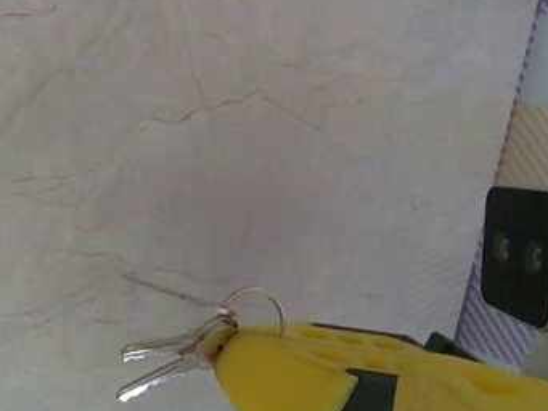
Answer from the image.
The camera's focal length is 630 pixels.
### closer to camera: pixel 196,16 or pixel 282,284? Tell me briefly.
It's pixel 196,16.

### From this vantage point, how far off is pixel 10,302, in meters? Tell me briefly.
Roughly 0.187 m from the viewpoint.

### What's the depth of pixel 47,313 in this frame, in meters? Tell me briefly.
It's roughly 0.201 m from the lens.

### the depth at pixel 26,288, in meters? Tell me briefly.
The depth is 0.191 m.

